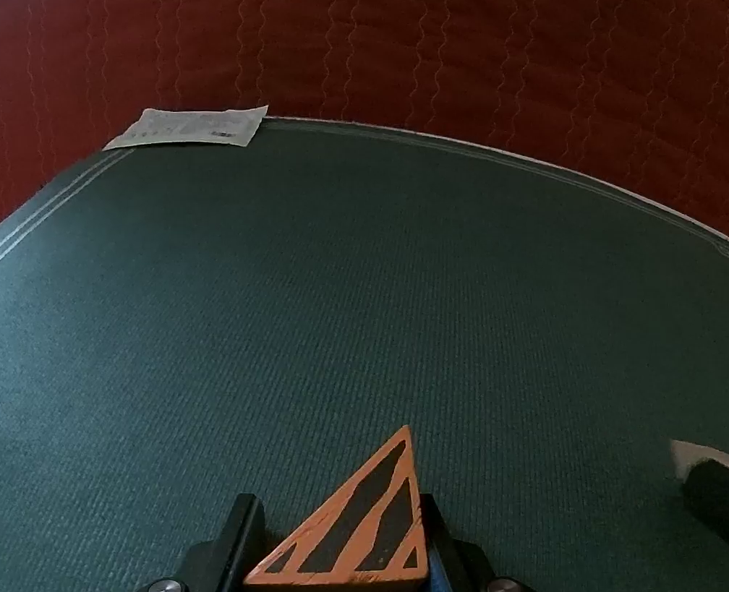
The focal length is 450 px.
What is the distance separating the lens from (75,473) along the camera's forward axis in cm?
11.1

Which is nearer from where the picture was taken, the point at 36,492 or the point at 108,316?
the point at 36,492

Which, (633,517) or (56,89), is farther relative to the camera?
(56,89)

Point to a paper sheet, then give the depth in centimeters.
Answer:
(192, 128), 37.2 centimeters

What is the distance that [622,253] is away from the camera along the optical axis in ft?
0.98

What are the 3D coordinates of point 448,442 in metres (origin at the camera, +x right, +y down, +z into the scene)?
(0.029, 0.049, 0.144)

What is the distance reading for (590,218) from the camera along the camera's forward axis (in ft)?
1.11

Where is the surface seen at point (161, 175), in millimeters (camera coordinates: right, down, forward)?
(-148, -96, 302)

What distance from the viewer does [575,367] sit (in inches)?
7.35

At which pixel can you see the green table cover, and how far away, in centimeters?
(265, 316), 18.5 centimeters

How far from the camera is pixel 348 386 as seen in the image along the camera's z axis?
0.16 meters

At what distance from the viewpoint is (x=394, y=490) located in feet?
0.33

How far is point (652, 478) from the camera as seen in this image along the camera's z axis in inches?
5.51

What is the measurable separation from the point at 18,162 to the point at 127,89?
20.6 centimetres

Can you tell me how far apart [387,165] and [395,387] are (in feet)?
0.76

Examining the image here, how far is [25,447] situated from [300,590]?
0.11 m

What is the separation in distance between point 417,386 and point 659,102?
525mm

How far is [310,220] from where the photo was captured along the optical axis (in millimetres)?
259

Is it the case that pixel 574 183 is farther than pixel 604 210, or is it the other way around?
pixel 574 183

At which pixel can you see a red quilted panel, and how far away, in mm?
[409,12], 404 mm
